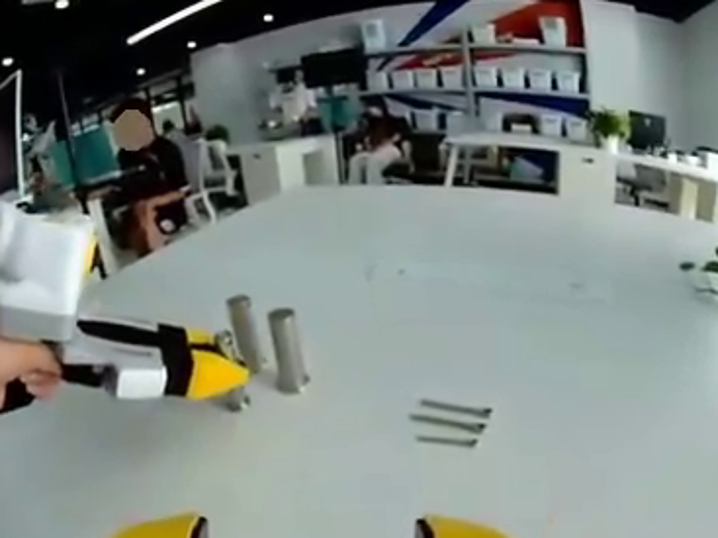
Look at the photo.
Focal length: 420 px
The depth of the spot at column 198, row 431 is 26.2cm.
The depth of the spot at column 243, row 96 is 562.6cm.
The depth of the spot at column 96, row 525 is 17.6cm.
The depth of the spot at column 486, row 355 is 33.8cm.
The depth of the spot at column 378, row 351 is 35.4cm.
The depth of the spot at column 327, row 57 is 377.7cm.
